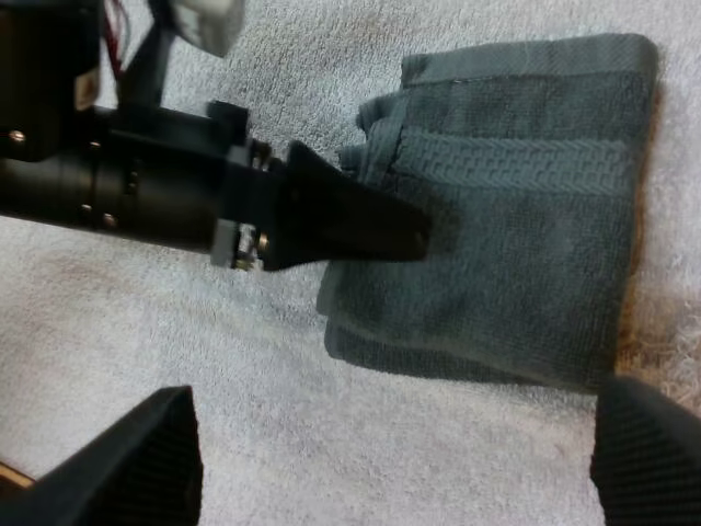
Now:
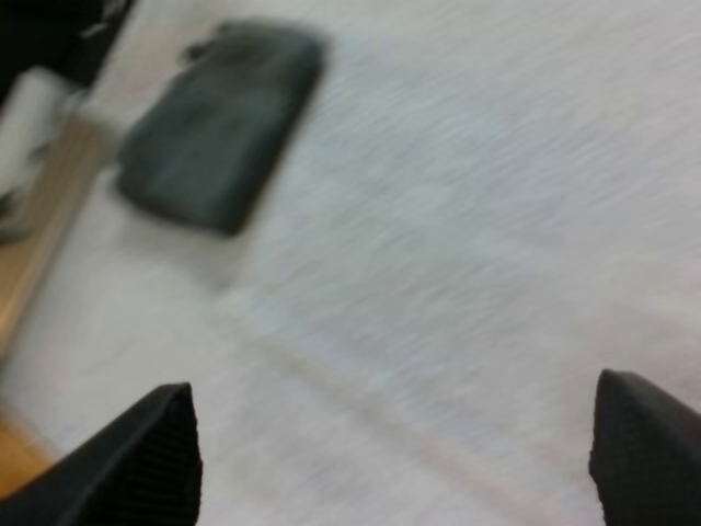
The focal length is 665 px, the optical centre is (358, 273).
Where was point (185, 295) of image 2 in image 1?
[101, 250]
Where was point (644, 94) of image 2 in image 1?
out of view
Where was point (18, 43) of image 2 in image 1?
out of view
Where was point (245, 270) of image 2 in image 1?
hidden
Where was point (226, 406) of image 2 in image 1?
[164, 352]
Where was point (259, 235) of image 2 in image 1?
hidden
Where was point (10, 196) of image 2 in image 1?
out of view
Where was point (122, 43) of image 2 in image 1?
out of view
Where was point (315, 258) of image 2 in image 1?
hidden
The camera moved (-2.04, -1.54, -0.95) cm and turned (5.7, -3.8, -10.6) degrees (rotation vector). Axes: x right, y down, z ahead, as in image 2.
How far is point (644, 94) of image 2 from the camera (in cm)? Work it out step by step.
Same point in image 1: out of view, so can't triangulate
Depth ~ 37.2 cm
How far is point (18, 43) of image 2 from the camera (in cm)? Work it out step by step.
Same point in image 1: out of view, so can't triangulate
Depth ~ 75.1 cm
